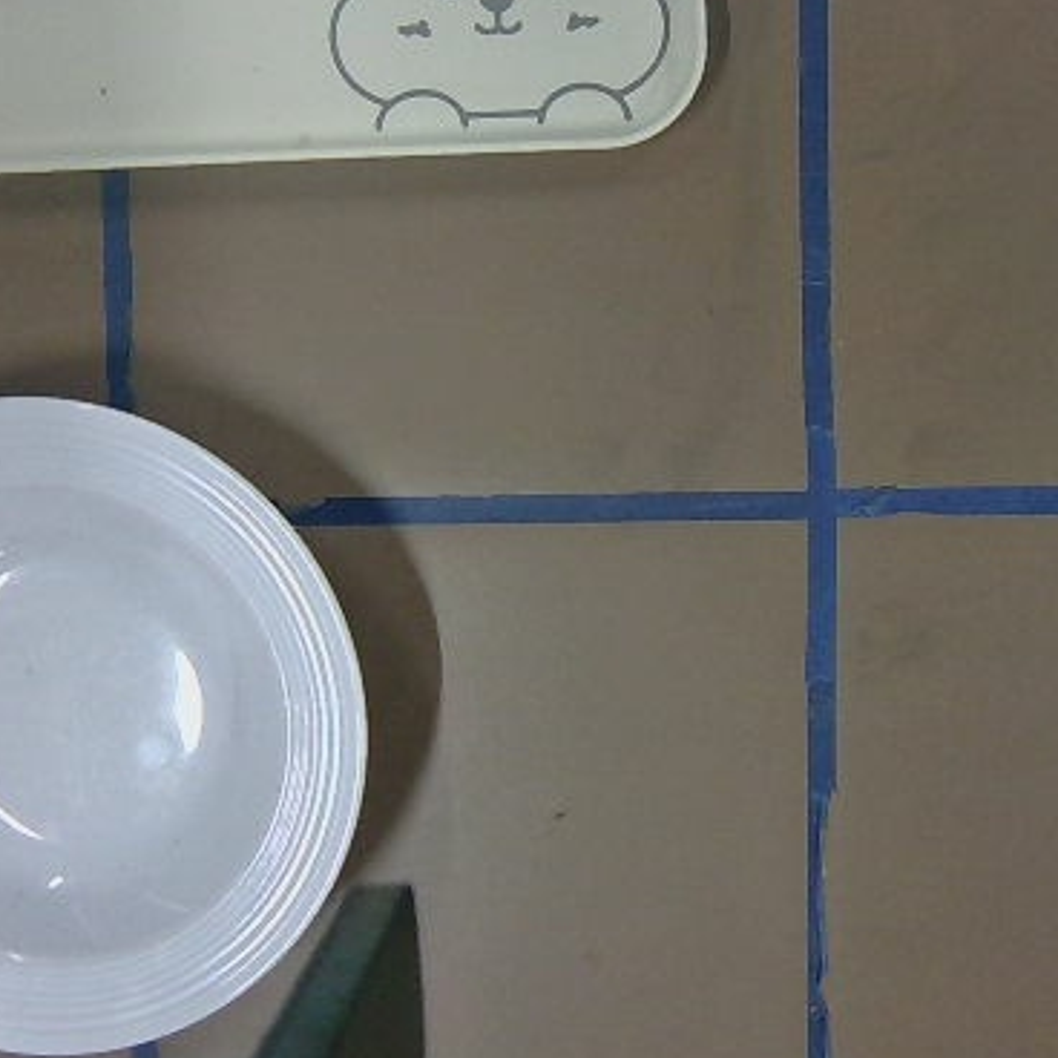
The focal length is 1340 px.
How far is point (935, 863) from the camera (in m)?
0.476
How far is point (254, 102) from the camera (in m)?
0.460
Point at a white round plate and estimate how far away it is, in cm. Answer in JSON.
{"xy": [53, 757], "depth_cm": 47.4}
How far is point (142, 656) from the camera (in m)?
0.469
